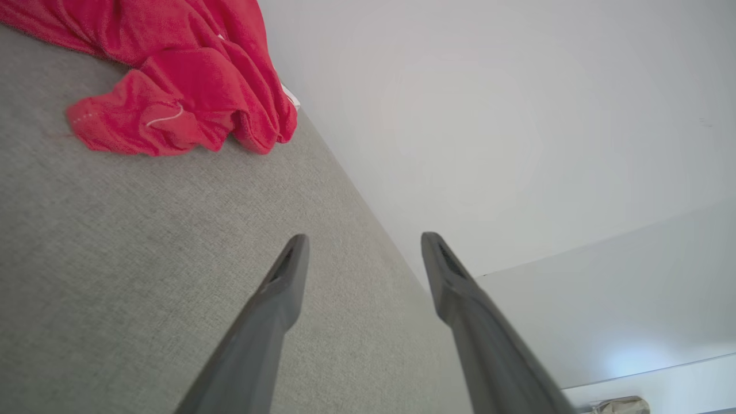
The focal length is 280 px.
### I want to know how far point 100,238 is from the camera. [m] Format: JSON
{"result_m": 0.133}

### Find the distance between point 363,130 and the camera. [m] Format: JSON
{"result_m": 0.587}

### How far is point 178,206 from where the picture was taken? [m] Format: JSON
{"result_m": 0.173}

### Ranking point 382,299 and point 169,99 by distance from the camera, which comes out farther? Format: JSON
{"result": "point 382,299"}

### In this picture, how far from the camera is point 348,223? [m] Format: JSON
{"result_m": 0.348}

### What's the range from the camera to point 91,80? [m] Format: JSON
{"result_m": 0.155}

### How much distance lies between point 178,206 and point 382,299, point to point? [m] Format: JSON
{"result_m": 0.250}

